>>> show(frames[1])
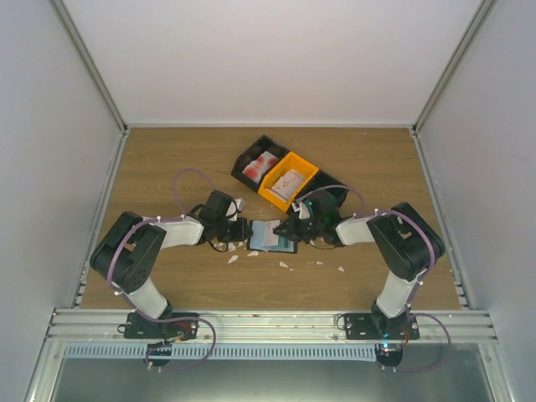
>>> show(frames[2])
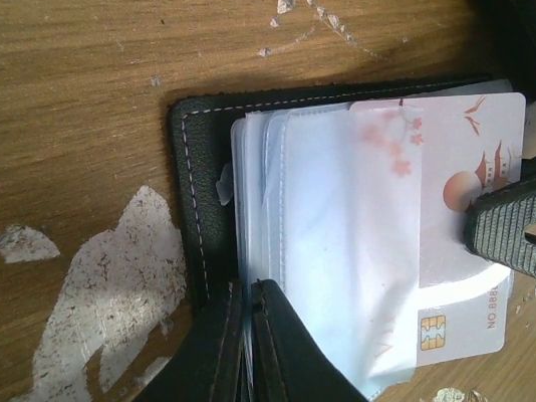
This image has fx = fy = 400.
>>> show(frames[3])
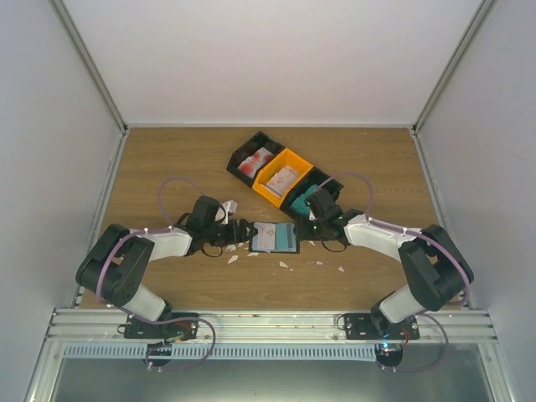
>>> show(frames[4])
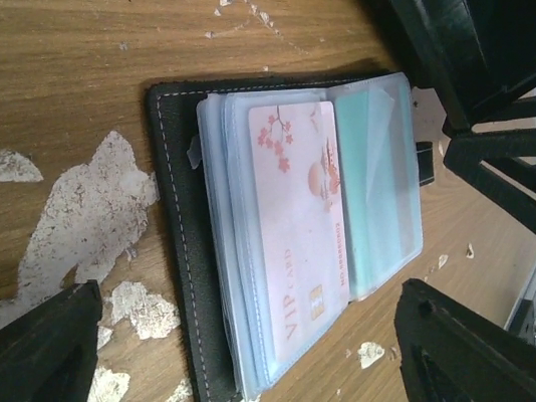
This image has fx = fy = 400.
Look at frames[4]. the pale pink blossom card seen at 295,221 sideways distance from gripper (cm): right by 1.7
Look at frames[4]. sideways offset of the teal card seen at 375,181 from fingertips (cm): right by 5.8
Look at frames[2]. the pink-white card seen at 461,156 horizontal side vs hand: right
